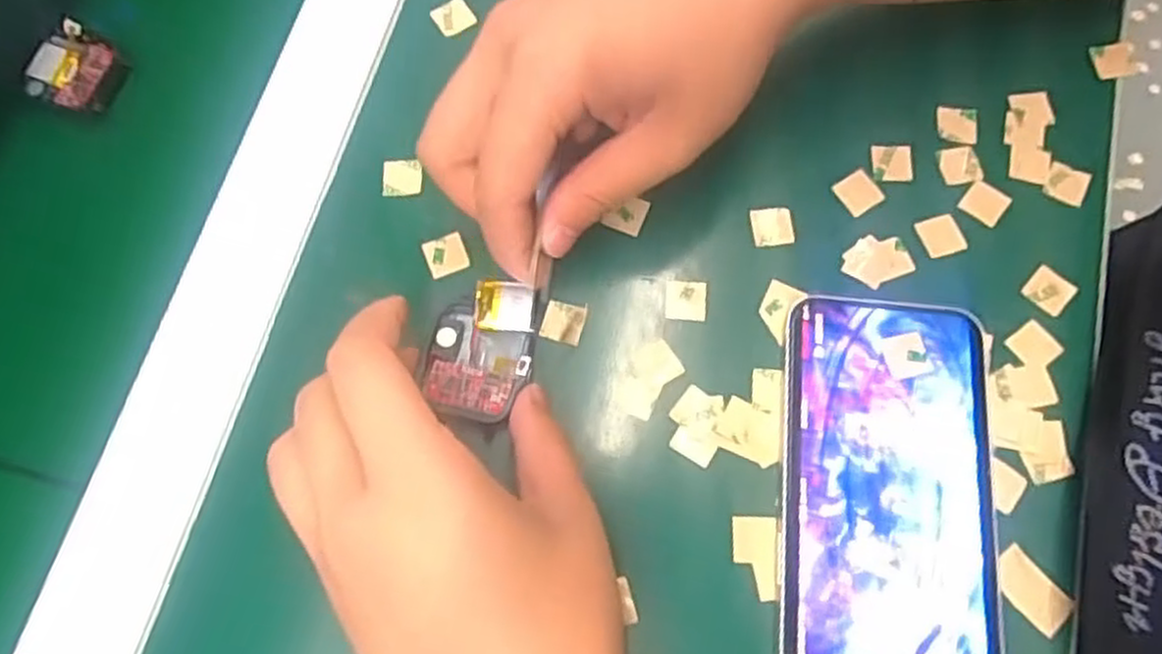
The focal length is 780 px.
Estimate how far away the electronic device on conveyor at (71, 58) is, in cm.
32.7
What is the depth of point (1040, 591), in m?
0.261
